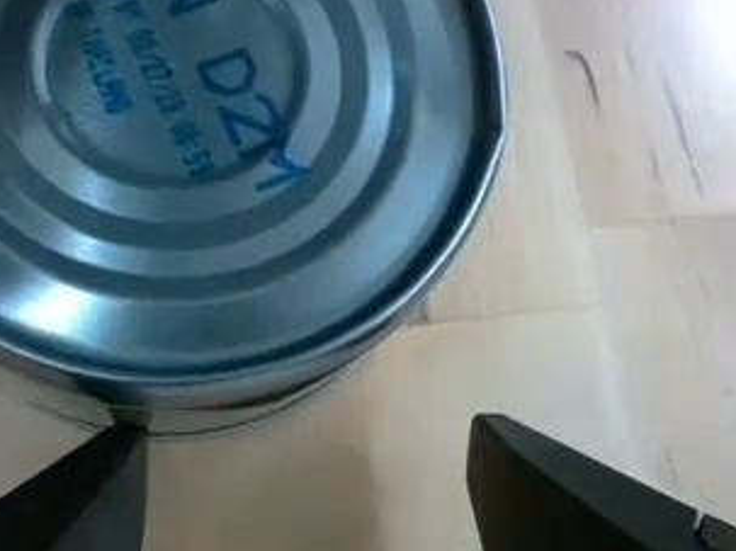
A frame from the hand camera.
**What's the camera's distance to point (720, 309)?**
144 millimeters

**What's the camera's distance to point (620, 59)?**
156 millimeters

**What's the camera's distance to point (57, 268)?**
89 millimeters

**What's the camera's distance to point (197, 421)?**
111 millimeters

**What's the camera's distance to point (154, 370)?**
88 millimeters

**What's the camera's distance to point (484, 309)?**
133 millimeters

